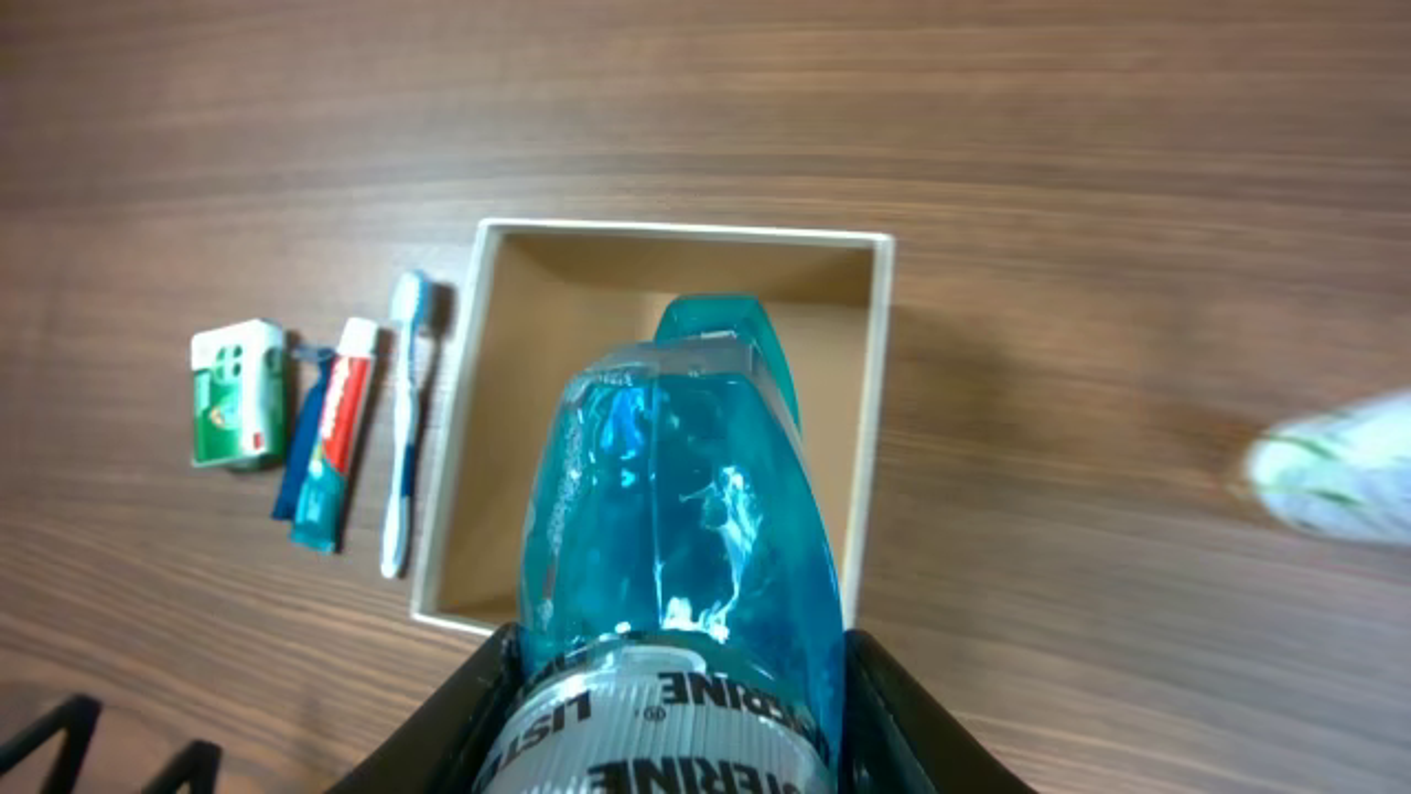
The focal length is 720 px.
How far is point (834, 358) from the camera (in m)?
0.385
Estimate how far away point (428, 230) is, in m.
0.462
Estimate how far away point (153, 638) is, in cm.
46.6
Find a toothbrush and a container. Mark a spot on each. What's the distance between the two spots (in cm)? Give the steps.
Toothbrush: at (413, 285), depth ≈ 43.2 cm
Container: at (569, 285), depth ≈ 41.3 cm
Difference in the image plane ≈ 9.8 cm
Depth difference = 43.2 - 41.3 = 1.9 cm
Total distance = sqrt(difference in the image plane^2 + depth difference^2) = sqrt(9.8^2 + 1.9^2) = 10.0 cm
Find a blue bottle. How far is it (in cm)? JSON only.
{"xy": [677, 581], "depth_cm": 8.5}
